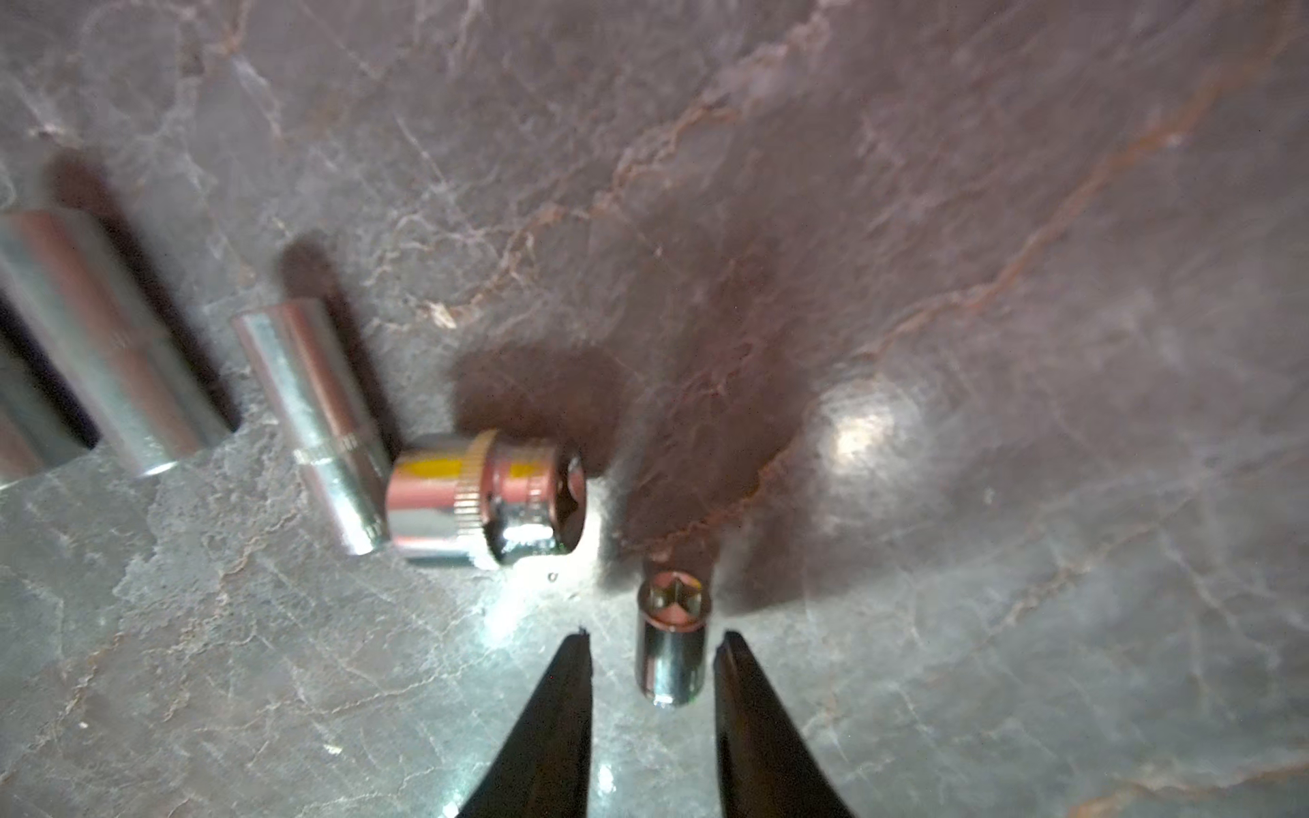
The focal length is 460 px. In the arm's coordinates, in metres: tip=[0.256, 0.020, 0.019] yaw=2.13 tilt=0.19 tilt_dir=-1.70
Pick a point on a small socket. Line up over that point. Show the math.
Small socket: at (672, 647)
Spot straight below the gripper: (649, 665)
Gap right in the picture ≈ 0.005 m
Gap up in the picture ≈ 0.006 m
Picture right, in the arm's axes = (cos(yaw), sin(yaw)) = (cos(2.13), sin(2.13)) = (-0.531, 0.848)
Picture up, in the arm's axes = (-sin(yaw), cos(yaw)) = (-0.848, -0.531)
Move = gap right × picture right + gap up × picture up = 0.005 × (-0.531, 0.848) + 0.006 × (-0.848, -0.531) = (-0.008, 0.001) m
New position = tip + move = (0.256, 0.020) + (-0.008, 0.001) = (0.248, 0.021) m
Length of the move = √((-0.008)² + 0.001²) = 0.008 m
Lined up before the move (within 0.02 m)? 0.008 < 0.02, so yes
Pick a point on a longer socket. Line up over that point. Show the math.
Longer socket: at (311, 417)
Spot straight below the gripper: (649, 665)
Gap right in the picture ≈ -0.064 m
Gap up in the picture ≈ 0.048 m
Picture right, in the arm's axes = (cos(yaw), sin(yaw)) = (cos(2.13), sin(2.13)) = (-0.531, 0.848)
Picture up, in the arm's axes = (-sin(yaw), cos(yaw)) = (-0.848, -0.531)
Move = gap right × picture right + gap up × picture up = -0.064 × (-0.531, 0.848) + 0.048 × (-0.848, -0.531) = (-0.007, -0.080) m
New position = tip + move = (0.256, 0.020) + (-0.007, -0.080) = (0.249, -0.060) m
Length of the move = √((-0.007)² + (-0.080)²) = 0.080 m
Lined up before the move (within 0.02 m)? 0.080 ≥ 0.02, so no
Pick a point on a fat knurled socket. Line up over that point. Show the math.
Fat knurled socket: at (488, 499)
Spot straight below the gripper: (649, 665)
Gap right in the picture ≈ -0.026 m
Gap up in the picture ≈ 0.040 m
Picture right, in the arm's axes = (cos(yaw), sin(yaw)) = (cos(2.13), sin(2.13)) = (-0.531, 0.848)
Picture up, in the arm's axes = (-sin(yaw), cos(yaw)) = (-0.848, -0.531)
Move = gap right × picture right + gap up × picture up = -0.026 × (-0.531, 0.848) + 0.040 × (-0.848, -0.531) = (-0.020, -0.043) m
New position = tip + move = (0.256, 0.020) + (-0.020, -0.043) = (0.236, -0.023) m
Length of the move = √((-0.020)² + (-0.043)²) = 0.047 m
Lined up before the move (within 0.02 m)? 0.047 ≥ 0.02, so no
